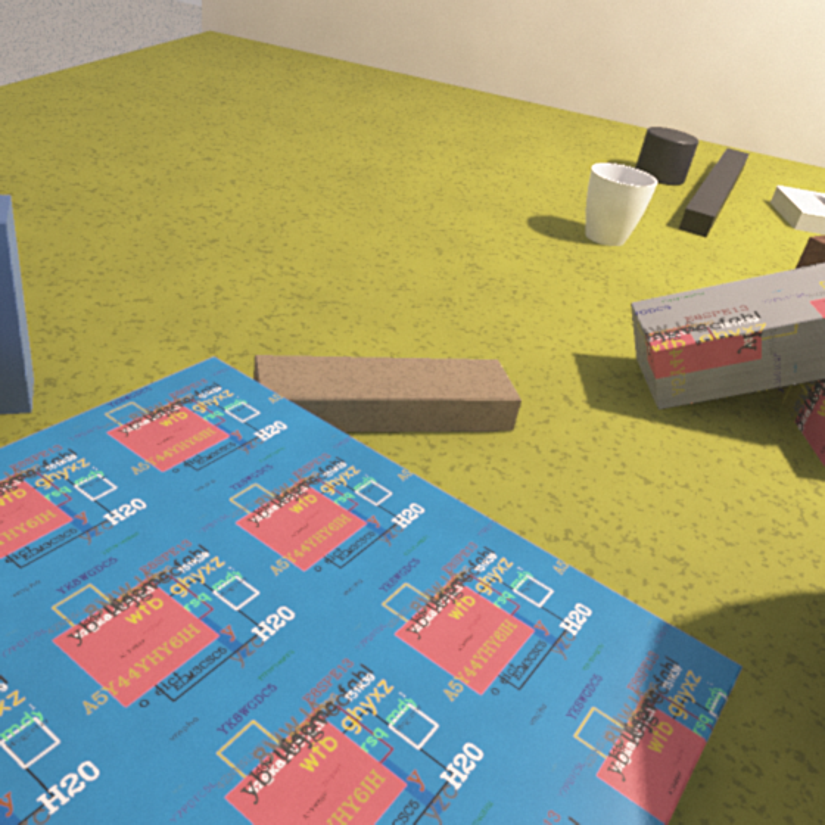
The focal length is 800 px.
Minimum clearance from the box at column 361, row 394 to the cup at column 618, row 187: 10.0 inches
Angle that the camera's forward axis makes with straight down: 56 degrees
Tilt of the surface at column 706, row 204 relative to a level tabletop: 0 degrees
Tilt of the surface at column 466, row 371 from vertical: 90 degrees
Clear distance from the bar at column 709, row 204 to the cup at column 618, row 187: 2.6 inches
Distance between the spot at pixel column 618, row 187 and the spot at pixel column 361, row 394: 13.0 inches
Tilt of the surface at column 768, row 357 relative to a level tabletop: 90 degrees
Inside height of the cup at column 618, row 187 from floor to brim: 1.8 inches
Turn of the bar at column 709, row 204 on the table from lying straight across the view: 64 degrees
